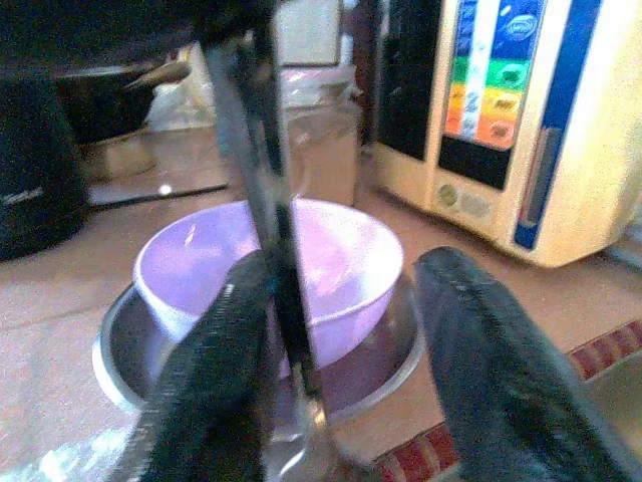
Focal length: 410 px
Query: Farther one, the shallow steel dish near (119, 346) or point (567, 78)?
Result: point (567, 78)
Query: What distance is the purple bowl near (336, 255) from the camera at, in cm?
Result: 27.5 cm
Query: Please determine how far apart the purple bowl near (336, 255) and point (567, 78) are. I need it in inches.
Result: 7.2 in
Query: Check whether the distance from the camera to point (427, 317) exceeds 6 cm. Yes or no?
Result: yes
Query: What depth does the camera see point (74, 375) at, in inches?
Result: 9.1 in
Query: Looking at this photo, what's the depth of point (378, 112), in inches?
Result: 16.5 in
